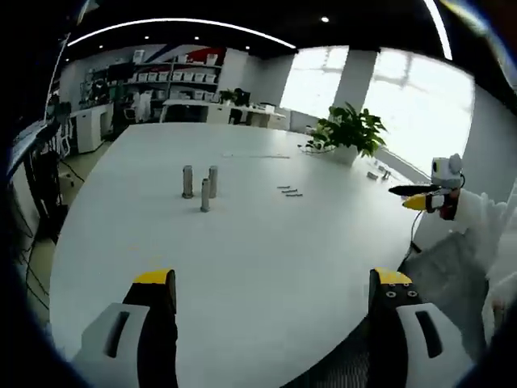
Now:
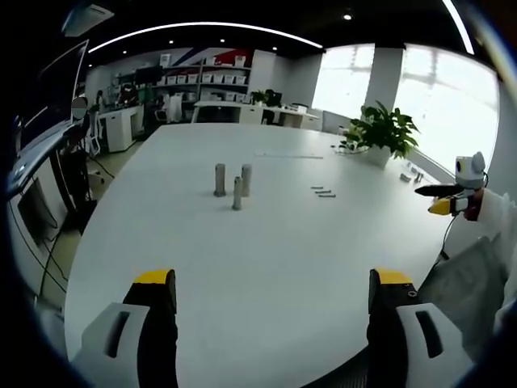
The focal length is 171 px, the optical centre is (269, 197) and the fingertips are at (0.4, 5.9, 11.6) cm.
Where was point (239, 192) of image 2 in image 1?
[206, 194]
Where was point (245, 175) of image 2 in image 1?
[212, 177]
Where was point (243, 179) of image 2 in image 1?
[210, 180]
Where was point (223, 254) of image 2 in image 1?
[196, 255]
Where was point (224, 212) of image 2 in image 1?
[193, 215]
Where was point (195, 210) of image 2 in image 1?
[166, 213]
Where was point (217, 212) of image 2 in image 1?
[187, 215]
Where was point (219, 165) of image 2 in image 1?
[186, 167]
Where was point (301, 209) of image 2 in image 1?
[269, 210]
